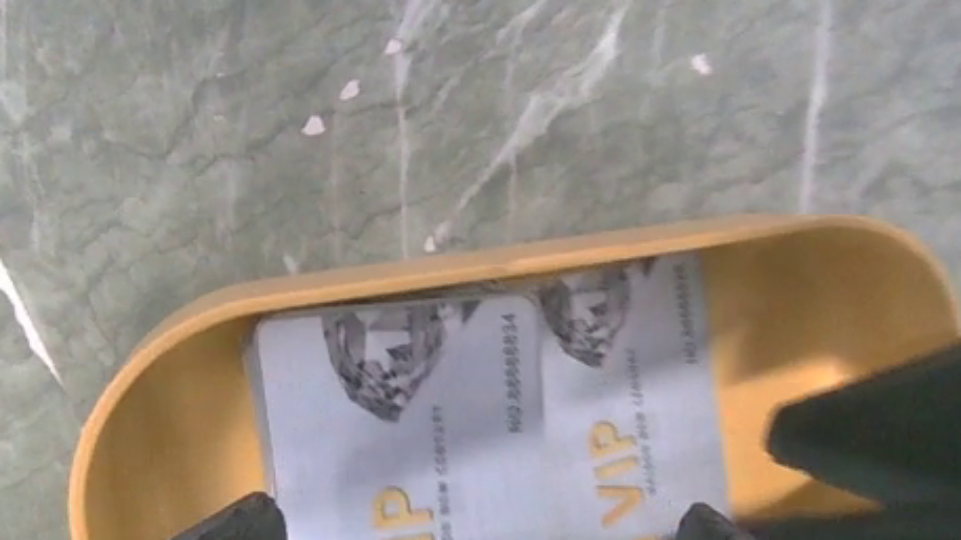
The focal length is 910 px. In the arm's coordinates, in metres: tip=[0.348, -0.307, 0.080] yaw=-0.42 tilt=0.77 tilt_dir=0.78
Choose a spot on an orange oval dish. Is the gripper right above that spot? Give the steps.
Orange oval dish: pixel (829, 299)
Spot straight below the gripper: (424, 460)
Error right in the picture ≈ 0.109 m
Error up in the picture ≈ 0.030 m
Picture right, in the arm's axes = (cos(yaw), sin(yaw)) = (cos(-0.42), sin(-0.42)) = (0.913, -0.408)
Picture up, in the arm's axes = (-sin(yaw), cos(yaw)) = (0.408, 0.913)
Move = error right × picture right + error up × picture up = 0.109 × (0.913, -0.408) + 0.030 × (0.408, 0.913) = (0.112, -0.017) m
New position = tip + move = (0.348, -0.307) + (0.112, -0.017) = (0.460, -0.324) m
Length of the move = √(0.112² + (-0.017)²) = 0.113 m
Lined up (within 0.02 m)? 0.113 ≥ 0.02, so no
